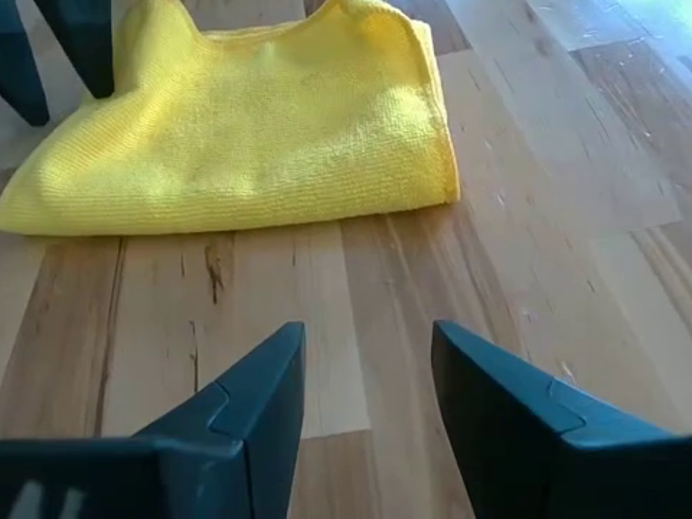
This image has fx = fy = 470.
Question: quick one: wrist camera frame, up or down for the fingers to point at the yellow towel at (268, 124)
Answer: up

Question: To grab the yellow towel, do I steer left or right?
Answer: left

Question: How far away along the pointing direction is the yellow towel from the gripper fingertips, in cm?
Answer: approx. 12.2 cm

